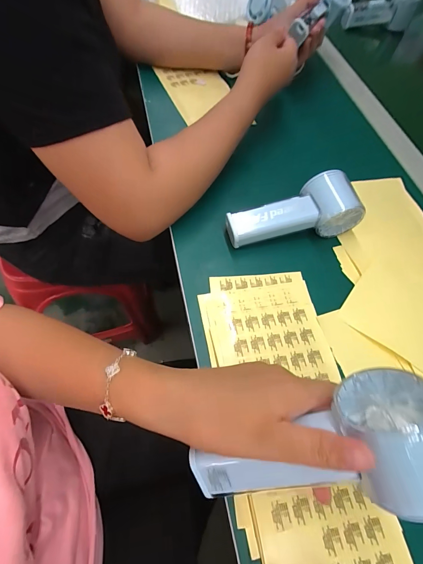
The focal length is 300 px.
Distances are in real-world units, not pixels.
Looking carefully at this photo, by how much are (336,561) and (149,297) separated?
89.6 cm

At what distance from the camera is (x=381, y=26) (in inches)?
24.78

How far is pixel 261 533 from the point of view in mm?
232

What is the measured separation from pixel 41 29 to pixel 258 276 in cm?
32.3

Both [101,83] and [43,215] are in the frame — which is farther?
[43,215]

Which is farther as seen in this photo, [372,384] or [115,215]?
[115,215]

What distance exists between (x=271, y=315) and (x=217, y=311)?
0.055 metres

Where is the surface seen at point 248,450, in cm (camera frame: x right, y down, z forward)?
(2.0, 9.3, 16.9)

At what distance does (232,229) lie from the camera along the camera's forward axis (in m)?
0.336

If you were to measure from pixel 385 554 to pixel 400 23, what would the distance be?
892 millimetres

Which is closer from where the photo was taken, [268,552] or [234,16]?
[268,552]

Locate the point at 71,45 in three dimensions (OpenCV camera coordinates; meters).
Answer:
(-0.133, -0.226, 0.275)

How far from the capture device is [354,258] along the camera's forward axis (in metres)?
0.351

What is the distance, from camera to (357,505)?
0.241 m

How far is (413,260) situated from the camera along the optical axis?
0.342 metres

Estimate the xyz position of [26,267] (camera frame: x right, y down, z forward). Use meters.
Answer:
(-0.340, -0.028, 0.540)

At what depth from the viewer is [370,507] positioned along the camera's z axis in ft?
0.790

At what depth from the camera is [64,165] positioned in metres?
0.283

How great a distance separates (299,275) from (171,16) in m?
0.529

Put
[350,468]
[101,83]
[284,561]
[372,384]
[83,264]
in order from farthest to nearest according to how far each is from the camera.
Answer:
[83,264] > [101,83] > [284,561] > [372,384] > [350,468]

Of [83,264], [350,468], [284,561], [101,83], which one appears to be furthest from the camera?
[83,264]

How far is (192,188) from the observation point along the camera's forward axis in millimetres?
326

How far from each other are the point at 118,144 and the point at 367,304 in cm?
29.8
